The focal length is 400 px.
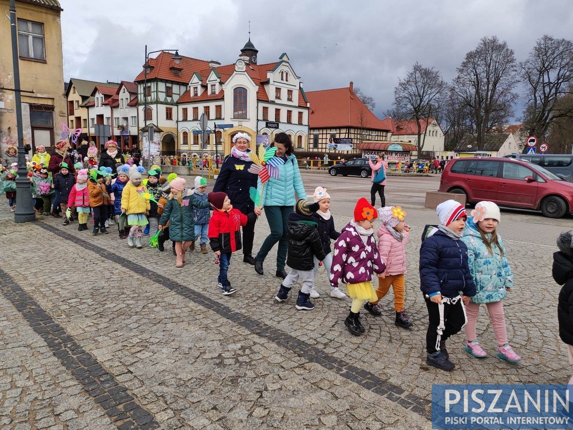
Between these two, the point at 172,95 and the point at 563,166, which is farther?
the point at 172,95

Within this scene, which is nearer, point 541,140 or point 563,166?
point 563,166

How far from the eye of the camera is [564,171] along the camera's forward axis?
18516 millimetres

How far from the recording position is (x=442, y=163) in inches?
1936

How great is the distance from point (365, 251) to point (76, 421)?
278 cm

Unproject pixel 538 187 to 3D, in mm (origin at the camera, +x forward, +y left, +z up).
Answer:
(12203, -7686, 842)

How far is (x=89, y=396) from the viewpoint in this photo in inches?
121

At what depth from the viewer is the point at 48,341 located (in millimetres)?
3975

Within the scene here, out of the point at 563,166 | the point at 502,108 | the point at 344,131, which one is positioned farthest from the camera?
the point at 344,131

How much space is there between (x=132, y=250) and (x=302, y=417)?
5.75 m

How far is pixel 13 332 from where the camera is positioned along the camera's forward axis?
13.7 feet

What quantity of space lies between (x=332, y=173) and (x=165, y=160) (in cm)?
1383

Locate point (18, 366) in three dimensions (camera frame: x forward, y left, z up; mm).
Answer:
(3496, 2304, -1298)

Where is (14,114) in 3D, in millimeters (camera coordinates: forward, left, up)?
(17963, 12030, 4448)

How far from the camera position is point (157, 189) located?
8174mm

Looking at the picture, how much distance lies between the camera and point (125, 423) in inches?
109

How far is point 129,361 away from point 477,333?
11.4ft

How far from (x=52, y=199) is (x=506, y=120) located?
4639cm

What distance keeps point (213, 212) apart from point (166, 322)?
147cm

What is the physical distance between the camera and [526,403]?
10.0 ft

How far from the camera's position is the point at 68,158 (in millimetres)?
11241

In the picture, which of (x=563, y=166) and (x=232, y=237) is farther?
(x=563, y=166)

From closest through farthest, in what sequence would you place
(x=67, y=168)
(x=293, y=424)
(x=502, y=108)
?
(x=293, y=424), (x=67, y=168), (x=502, y=108)
